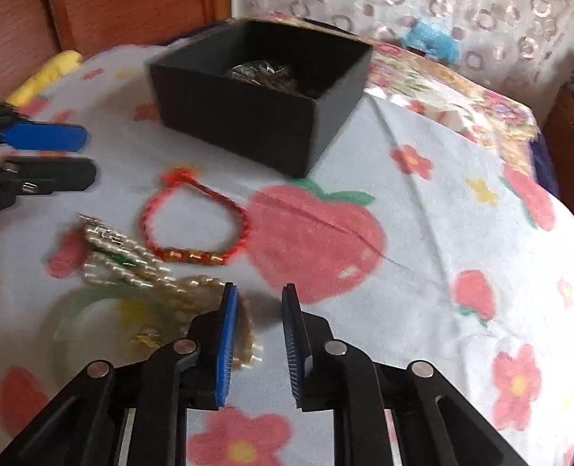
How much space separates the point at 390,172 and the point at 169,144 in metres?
0.158

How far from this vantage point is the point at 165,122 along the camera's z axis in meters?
0.193

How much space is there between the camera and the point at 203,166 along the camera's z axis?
6.87 inches

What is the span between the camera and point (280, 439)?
0.096m

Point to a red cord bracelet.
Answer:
[192, 225]

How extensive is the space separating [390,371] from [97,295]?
137 mm

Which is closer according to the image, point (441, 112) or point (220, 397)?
point (220, 397)

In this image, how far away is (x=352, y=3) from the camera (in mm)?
1405

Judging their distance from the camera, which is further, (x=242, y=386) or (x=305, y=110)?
(x=305, y=110)

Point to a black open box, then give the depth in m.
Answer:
[243,119], 0.155 m

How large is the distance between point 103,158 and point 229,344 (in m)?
0.176

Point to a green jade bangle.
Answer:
(77, 308)

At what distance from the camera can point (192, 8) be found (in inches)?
35.02

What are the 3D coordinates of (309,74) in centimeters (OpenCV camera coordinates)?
(2.3, -14.0, 22.5)

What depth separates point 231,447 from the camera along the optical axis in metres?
0.092

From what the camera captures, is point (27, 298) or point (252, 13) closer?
point (27, 298)

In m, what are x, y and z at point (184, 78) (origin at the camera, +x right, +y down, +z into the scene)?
(-0.061, -0.095, 0.148)

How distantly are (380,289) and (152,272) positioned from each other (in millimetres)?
115

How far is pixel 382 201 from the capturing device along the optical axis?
169 millimetres

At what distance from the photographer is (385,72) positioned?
2.930 ft
